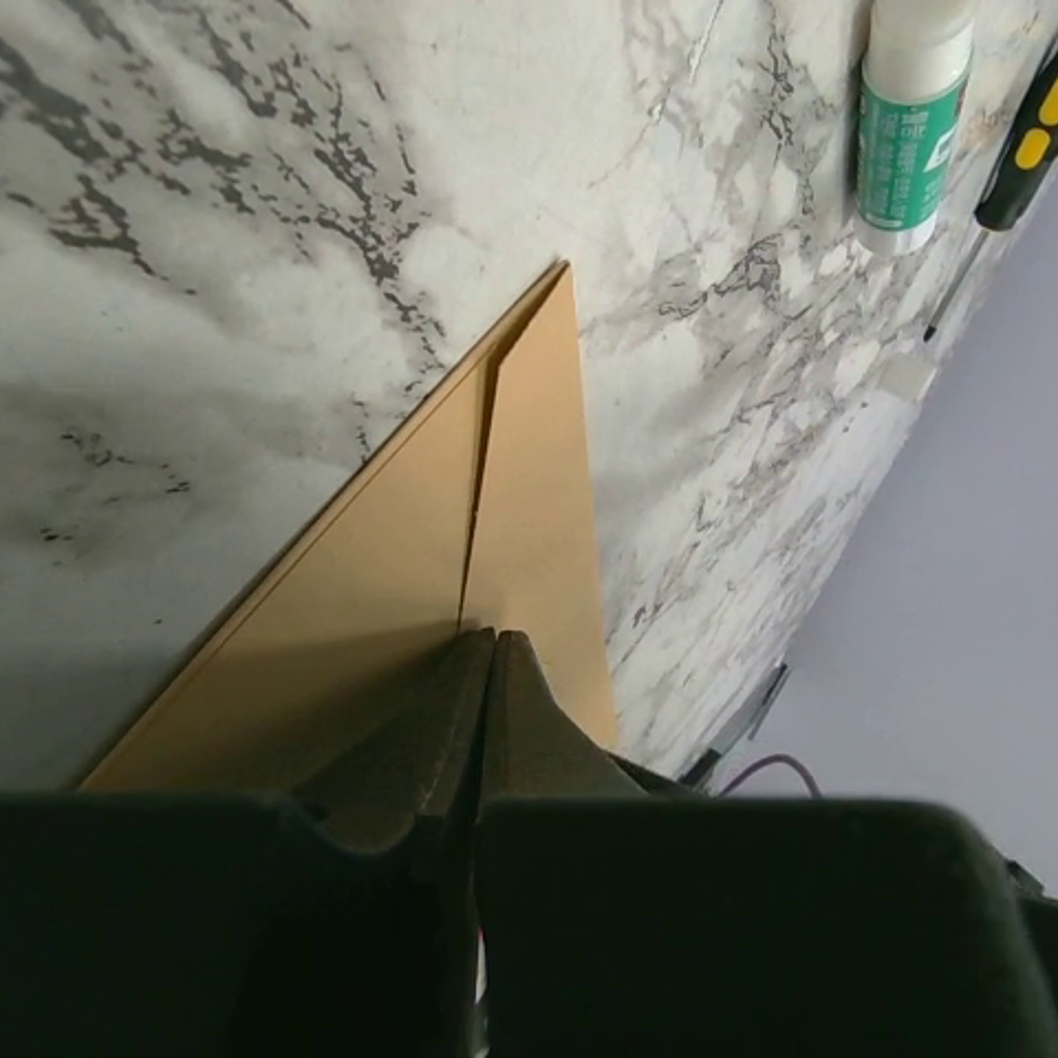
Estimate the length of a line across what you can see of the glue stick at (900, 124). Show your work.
Physical size ≈ 1.8 cm
Edge pixels: (861, 122), (956, 128)
Size in the image = √((956 - 861)² + (128 - 122)²) = 95 px
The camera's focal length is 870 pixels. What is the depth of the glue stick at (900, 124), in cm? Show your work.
Depth = focal length · physical size / size in the image = 870 · 1.8 / 95 = 16.5 cm
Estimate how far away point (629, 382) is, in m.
0.154
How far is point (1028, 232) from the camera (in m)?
0.710
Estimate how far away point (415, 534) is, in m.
0.115
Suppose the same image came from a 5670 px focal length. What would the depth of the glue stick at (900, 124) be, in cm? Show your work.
Depth = focal length · physical size / size in the image = 5670 · 1.8 / 95 = 107.4 cm
